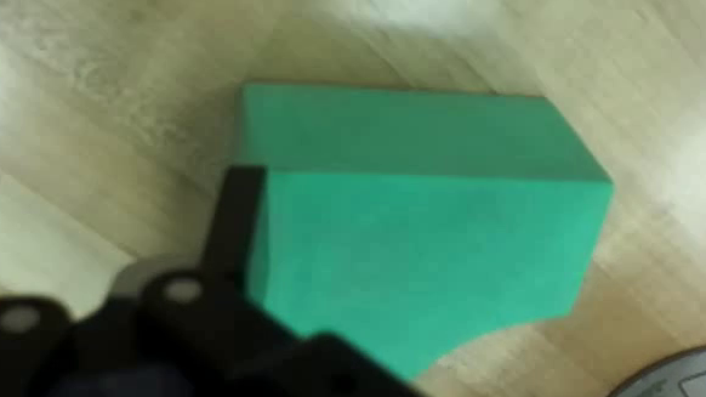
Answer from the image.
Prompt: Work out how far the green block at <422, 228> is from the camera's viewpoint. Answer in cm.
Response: 17.8 cm

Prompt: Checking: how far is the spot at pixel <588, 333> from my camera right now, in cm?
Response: 26.4 cm

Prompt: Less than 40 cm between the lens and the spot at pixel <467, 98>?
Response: yes

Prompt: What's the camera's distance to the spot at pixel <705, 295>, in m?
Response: 0.262 m

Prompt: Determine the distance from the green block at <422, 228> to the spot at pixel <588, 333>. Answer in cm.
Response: 10.7 cm

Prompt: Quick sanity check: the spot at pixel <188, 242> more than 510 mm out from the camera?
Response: no

